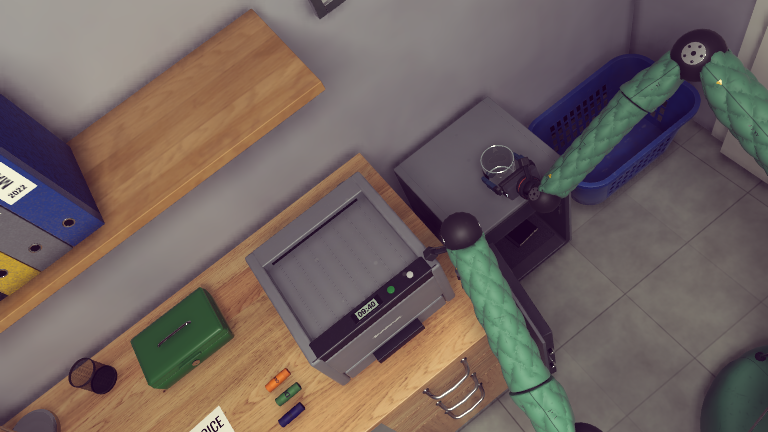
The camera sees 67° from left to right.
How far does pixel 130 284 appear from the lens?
165.2cm

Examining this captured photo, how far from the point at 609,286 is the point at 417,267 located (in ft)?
3.635

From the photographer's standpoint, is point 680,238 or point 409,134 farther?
point 680,238

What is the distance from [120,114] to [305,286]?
0.568 m

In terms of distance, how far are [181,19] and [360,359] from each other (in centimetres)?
87.3

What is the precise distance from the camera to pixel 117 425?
1598 millimetres

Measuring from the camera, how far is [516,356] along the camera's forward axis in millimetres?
1148

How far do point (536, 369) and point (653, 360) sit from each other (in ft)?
3.415

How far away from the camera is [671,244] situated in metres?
2.131

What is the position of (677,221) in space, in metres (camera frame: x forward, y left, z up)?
(2.164, -1.099, -0.021)

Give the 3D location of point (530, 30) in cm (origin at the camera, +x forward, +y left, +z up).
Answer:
(192.7, -48.8, 61.8)

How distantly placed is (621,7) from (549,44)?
35.7cm

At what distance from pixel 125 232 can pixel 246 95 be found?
0.352m

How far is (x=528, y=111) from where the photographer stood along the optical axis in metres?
2.258

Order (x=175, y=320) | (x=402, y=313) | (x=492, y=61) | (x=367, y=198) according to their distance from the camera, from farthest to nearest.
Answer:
(x=492, y=61) > (x=175, y=320) > (x=367, y=198) > (x=402, y=313)

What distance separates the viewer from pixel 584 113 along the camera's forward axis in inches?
98.26

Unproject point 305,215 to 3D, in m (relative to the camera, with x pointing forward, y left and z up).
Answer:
(1.481, 0.201, 0.001)

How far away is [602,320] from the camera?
2074 millimetres

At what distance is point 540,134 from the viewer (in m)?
2.274

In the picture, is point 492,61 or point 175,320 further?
point 492,61

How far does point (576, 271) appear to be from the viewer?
218.3cm

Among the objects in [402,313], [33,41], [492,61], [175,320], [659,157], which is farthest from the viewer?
[659,157]
